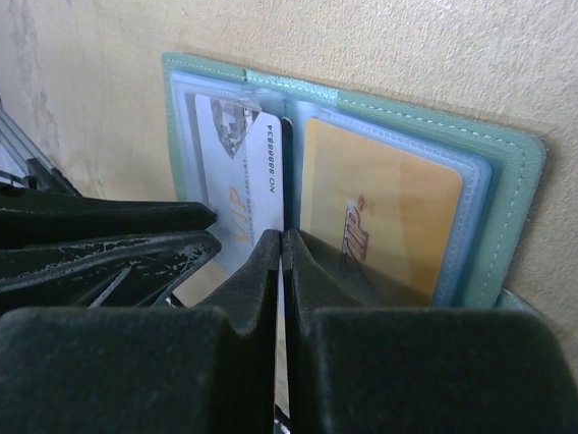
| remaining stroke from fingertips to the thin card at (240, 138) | 0.031 meters |
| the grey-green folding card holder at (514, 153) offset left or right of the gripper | 0.054 meters to the right |
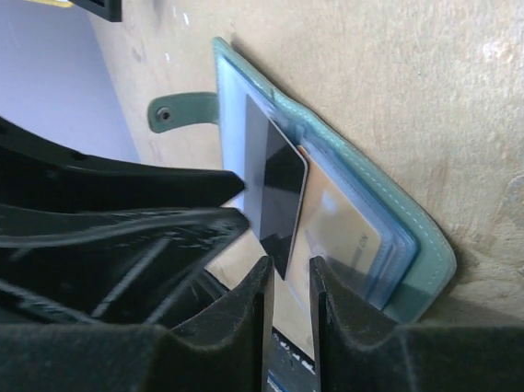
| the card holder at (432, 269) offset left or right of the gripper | 0.043 meters to the right |
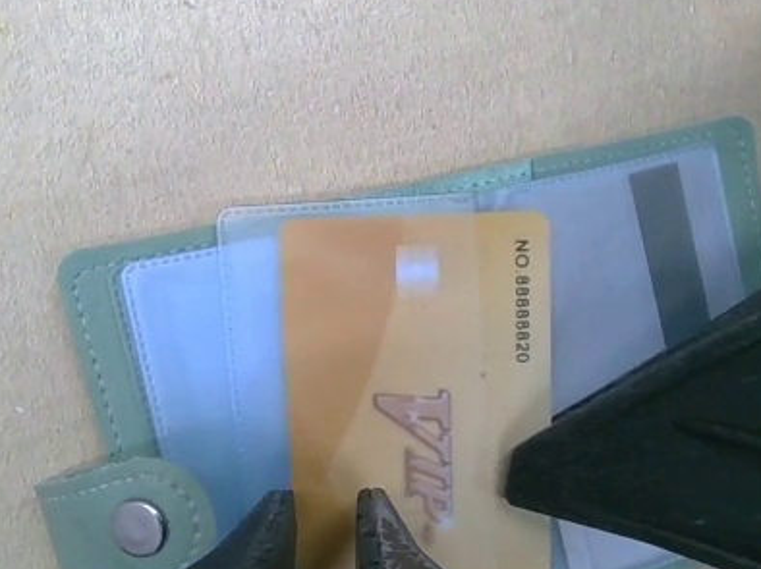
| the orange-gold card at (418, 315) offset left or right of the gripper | 0.019 meters to the right |
